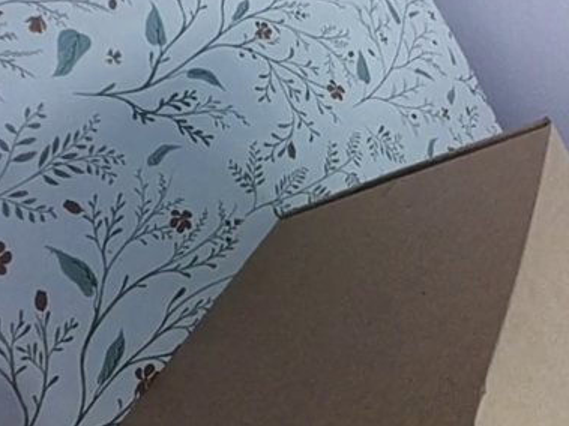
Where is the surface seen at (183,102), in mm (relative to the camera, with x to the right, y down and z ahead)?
(-61, -66, 300)

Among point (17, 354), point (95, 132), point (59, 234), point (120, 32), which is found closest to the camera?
point (17, 354)

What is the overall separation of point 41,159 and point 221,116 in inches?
4.70

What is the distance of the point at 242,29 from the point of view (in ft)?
1.133

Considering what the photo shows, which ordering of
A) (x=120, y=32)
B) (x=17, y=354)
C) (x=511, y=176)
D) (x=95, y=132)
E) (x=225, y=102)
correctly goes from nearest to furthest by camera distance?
1. (x=511, y=176)
2. (x=17, y=354)
3. (x=95, y=132)
4. (x=120, y=32)
5. (x=225, y=102)

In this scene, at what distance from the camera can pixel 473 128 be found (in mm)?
535

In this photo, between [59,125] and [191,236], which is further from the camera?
[191,236]

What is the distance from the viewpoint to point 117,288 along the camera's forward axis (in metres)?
0.247

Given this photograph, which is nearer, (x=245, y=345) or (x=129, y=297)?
(x=245, y=345)

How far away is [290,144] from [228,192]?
66 mm

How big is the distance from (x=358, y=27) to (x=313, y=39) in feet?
0.227

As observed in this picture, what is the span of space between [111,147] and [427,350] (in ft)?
0.643

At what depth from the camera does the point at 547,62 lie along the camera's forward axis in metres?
0.566

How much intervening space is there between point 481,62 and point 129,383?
581mm

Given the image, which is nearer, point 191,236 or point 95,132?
point 95,132

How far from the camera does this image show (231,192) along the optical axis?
30.7 centimetres

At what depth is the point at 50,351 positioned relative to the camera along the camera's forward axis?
0.711ft

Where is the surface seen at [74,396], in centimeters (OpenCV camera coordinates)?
(-10.0, 8.7, 21.8)

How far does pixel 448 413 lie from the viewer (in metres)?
0.116

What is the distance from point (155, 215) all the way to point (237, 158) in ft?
0.230

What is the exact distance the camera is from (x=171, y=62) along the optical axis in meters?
0.301

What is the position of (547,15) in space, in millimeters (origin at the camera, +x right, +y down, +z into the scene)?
(318, -242, 537)

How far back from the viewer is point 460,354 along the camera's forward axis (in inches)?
5.12
